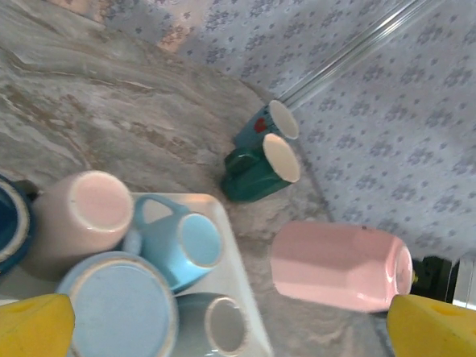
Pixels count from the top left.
Question: A pointer held at the light blue mug located at (x=183, y=241) should indicate the pale pink mug located at (x=340, y=265). Which way in the image does it aim horizontally, right or left?
Answer: right

Question: To push the pale pink mug located at (x=340, y=265) closer to the light blue mug located at (x=183, y=241), which way in the camera image should the gripper shove it, left or right?
Answer: left

